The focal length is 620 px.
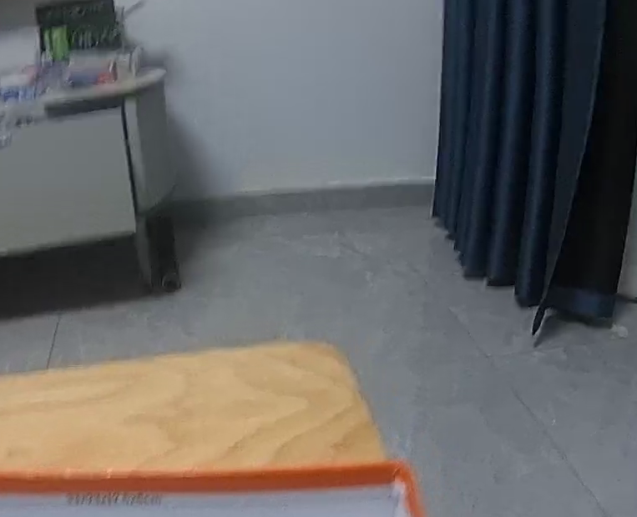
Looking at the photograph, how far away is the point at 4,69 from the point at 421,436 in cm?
123.8

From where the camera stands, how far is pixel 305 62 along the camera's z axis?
4.847ft

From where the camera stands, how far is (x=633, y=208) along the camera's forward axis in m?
1.096

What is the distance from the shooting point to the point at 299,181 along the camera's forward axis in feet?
5.315

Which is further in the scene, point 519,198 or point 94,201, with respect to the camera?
point 519,198

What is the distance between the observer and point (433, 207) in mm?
1569

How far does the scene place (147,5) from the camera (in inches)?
53.01

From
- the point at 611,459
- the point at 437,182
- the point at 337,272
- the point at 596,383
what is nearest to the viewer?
the point at 611,459

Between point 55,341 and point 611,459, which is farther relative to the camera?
point 55,341

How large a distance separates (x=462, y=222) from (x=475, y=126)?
0.730ft

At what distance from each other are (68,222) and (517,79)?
2.800 ft

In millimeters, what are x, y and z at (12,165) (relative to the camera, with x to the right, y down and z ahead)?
(-522, -183, 989)

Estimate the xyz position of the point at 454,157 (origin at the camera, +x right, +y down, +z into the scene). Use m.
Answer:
(0.314, -0.243, 1.420)

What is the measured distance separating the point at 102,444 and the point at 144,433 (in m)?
0.023

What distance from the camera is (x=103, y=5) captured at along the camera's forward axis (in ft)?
4.053

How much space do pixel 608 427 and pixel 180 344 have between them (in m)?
0.737

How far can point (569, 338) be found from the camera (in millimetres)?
1102

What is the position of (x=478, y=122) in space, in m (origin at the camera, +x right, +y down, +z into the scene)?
(0.323, -0.284, 1.224)

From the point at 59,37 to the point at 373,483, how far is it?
1328 millimetres

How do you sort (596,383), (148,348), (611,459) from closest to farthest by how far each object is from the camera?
(611,459), (596,383), (148,348)

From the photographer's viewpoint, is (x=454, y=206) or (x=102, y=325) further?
(x=454, y=206)

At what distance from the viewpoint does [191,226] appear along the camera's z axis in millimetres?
1568

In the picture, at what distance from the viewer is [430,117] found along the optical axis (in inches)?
62.47
